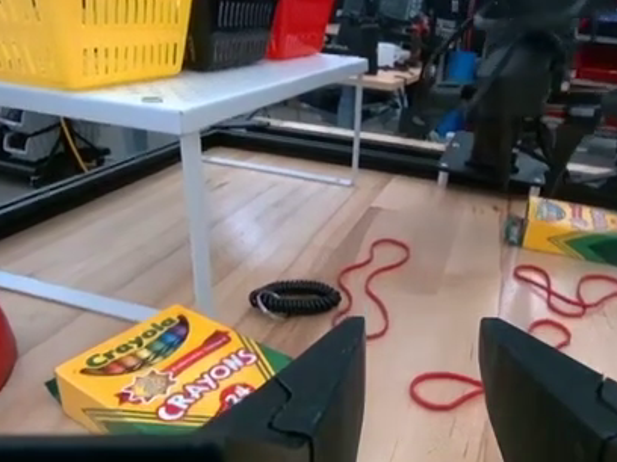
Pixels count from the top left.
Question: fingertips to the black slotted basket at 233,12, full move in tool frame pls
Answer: Move 0.12 metres left, 0.10 metres up and 0.29 metres forward.

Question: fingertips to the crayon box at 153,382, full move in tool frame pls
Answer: Move 0.11 metres left, 0.07 metres down and 0.09 metres forward.

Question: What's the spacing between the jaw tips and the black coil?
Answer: The gap is 0.23 metres.

